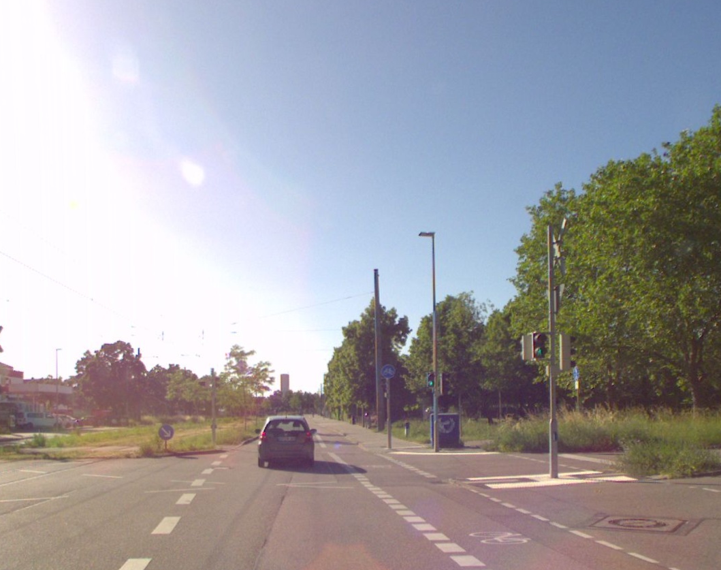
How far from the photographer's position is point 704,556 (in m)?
6.71

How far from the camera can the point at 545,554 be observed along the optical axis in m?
6.80

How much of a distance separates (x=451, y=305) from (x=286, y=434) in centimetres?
4820

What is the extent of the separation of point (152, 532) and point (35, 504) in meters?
4.03

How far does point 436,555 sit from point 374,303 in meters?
49.5

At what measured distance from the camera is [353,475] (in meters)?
16.6

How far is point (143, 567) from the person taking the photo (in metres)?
6.12

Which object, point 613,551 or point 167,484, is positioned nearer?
point 613,551

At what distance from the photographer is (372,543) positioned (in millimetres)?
7426

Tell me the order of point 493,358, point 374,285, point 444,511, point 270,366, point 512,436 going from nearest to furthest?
point 444,511 → point 512,436 → point 493,358 → point 374,285 → point 270,366

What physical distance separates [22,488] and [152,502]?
4.09m

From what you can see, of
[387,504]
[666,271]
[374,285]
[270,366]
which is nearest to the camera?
[387,504]

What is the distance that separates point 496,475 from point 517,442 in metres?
7.65

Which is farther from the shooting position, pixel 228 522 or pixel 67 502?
pixel 67 502

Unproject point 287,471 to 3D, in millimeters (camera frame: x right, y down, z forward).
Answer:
(-2060, 5104, 17729)

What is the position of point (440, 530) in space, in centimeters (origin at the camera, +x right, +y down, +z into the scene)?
(103, 313, 830)

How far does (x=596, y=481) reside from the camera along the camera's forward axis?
13679 millimetres

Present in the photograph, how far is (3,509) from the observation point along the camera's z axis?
33.3 ft

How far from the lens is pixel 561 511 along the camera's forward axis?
993cm

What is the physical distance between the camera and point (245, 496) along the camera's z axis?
39.4 feet

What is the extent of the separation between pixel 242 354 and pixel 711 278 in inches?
1048

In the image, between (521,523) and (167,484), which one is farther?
(167,484)

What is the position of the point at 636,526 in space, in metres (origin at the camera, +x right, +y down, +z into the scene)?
(3.54, 3.09, 8.54)
